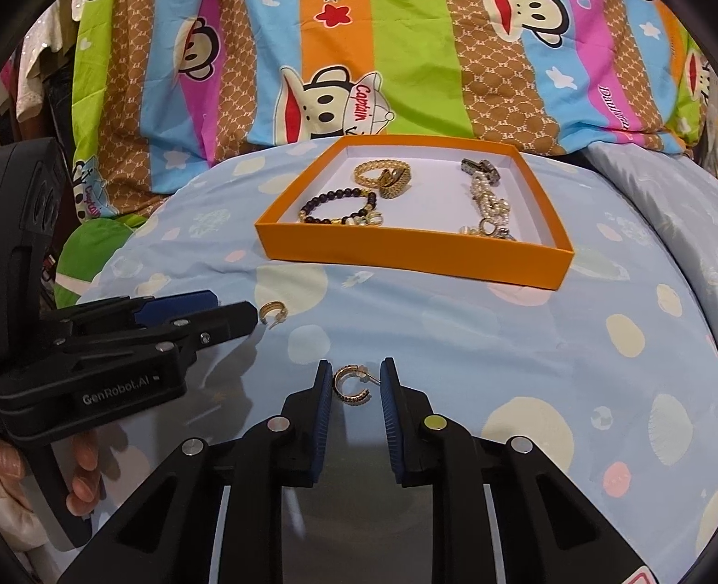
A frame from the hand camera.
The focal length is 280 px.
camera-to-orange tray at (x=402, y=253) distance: 16.7 cm.
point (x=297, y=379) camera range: 13.6 cm.
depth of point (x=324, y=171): 27.5 cm.
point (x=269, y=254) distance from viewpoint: 20.0 cm.
